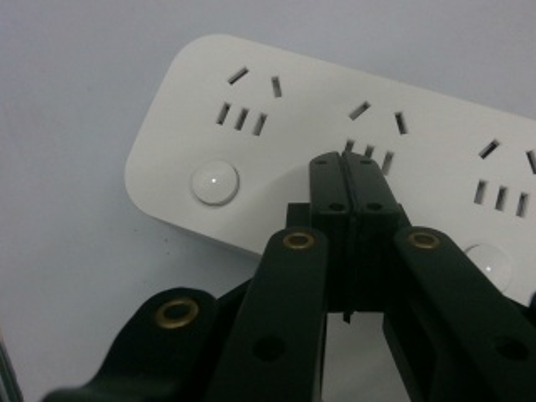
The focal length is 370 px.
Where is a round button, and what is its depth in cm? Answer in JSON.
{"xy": [215, 181], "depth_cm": 11.3}
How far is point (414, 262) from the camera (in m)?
0.071
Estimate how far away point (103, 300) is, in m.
0.137
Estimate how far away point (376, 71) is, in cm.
15.6
